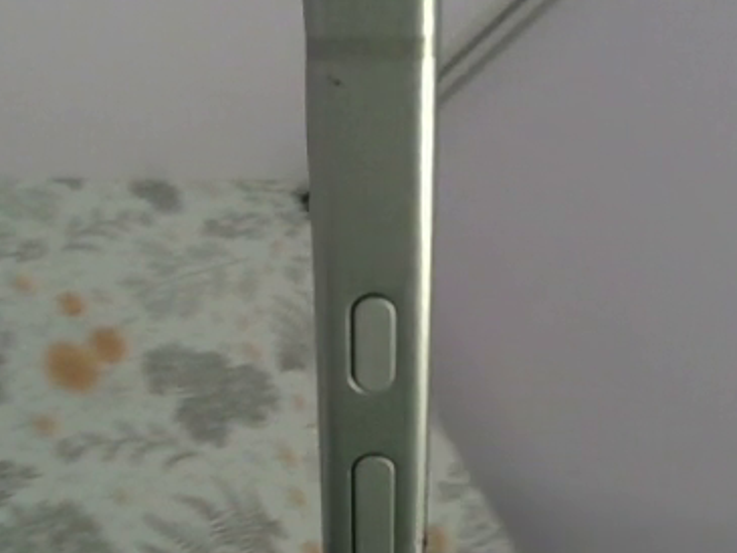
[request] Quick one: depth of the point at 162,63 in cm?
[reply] 63.2cm
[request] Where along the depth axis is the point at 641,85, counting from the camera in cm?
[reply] 79.8cm
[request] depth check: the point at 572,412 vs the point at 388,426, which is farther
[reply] The point at 572,412
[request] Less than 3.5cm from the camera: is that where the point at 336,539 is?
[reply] No
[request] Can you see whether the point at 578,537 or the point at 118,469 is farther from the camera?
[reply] The point at 578,537
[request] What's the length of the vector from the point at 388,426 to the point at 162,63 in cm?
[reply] 60.9cm
